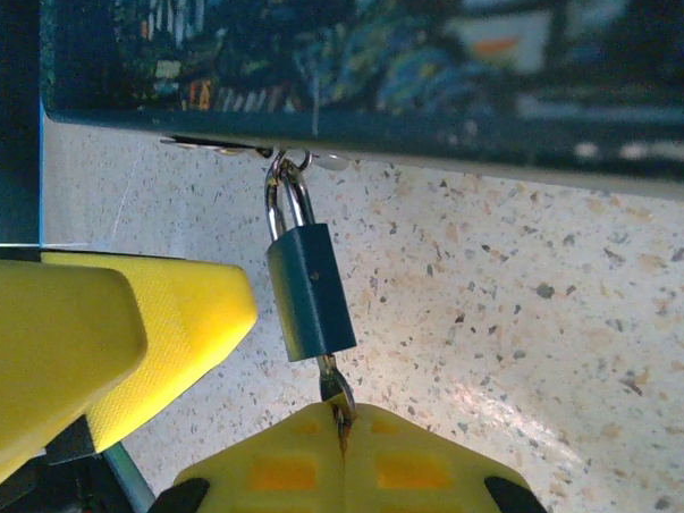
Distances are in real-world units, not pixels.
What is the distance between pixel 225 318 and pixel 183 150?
5.83 inches

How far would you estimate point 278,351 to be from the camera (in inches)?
6.76

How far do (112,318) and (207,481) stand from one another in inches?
1.05

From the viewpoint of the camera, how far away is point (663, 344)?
0.08m

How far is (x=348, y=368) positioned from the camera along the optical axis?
0.473 feet

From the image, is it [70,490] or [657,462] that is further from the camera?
[70,490]

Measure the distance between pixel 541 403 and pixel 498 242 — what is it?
3.8cm

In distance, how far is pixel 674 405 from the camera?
0.268ft

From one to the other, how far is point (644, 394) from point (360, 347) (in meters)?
0.08

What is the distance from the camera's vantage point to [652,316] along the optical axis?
8.4cm

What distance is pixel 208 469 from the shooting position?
6.6 centimetres

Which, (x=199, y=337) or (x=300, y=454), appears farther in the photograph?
(x=199, y=337)

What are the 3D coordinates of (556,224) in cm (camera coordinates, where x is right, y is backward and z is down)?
(4.7, -9.7, -0.7)

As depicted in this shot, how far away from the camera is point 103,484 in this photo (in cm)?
33.0

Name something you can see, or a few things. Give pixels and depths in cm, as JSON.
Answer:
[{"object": "key", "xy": [336, 386], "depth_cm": 8.7}]

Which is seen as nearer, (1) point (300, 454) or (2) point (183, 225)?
(1) point (300, 454)

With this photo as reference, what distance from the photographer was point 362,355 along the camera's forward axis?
0.14m

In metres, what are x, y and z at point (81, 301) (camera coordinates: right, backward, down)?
(-0.035, -0.059, 0.006)
